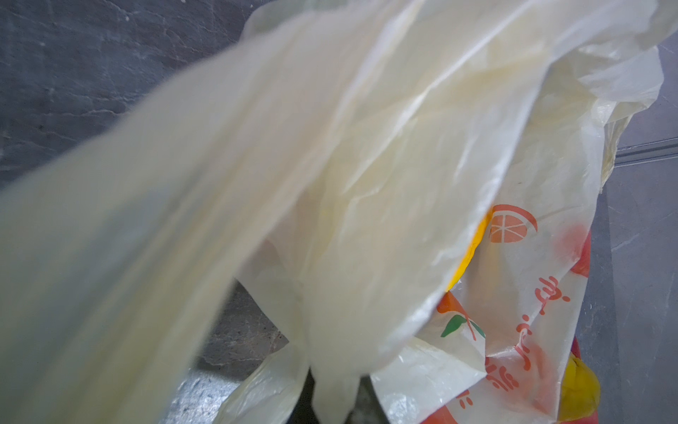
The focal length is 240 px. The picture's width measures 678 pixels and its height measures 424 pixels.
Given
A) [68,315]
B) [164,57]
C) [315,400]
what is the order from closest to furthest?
[315,400] < [68,315] < [164,57]

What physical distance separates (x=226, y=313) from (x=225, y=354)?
2.0 centimetres

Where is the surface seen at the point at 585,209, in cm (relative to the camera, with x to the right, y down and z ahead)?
(18.6, 0.6, 17.9)

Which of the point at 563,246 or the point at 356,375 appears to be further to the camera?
the point at 563,246

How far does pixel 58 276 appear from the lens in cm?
10.5

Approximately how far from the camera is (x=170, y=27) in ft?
0.441

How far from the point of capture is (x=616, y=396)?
1.600 feet

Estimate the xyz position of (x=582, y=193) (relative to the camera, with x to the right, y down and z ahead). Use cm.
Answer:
(18.3, -0.6, 17.8)

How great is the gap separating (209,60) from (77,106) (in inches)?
2.61

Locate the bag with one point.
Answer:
[367,147]

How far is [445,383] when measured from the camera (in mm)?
107

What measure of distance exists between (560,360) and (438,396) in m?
0.132

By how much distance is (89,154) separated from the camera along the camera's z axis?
112 millimetres

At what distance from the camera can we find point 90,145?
112 mm

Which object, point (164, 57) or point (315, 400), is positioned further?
point (164, 57)

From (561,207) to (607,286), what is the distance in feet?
2.020

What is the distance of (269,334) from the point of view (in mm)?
144

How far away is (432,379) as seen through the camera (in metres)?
0.103
